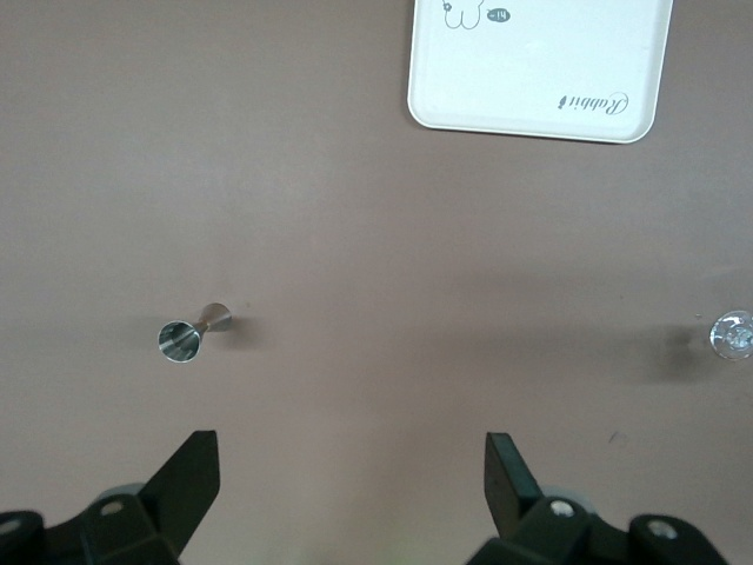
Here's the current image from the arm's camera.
The distance from the fingertips to the metal jigger at pixel x=179, y=336 is 16.7 in.
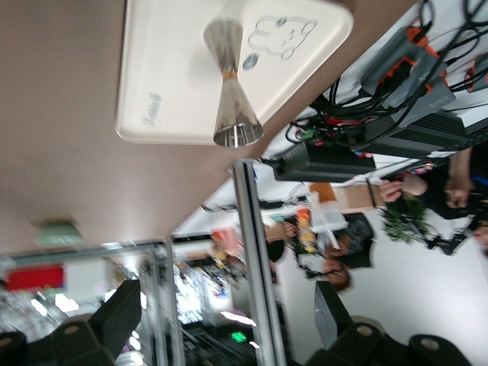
The distance from the fingertips to the metal jigger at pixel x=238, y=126 is 6.0 in.
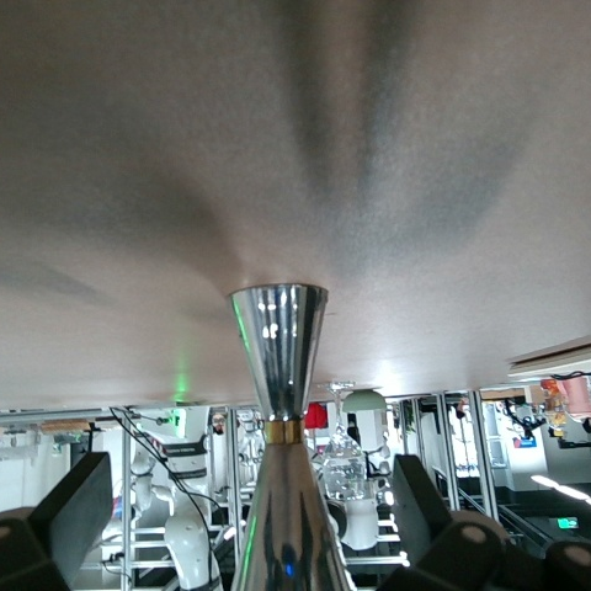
The distance from the fingertips to the metal jigger is 1.0 in.
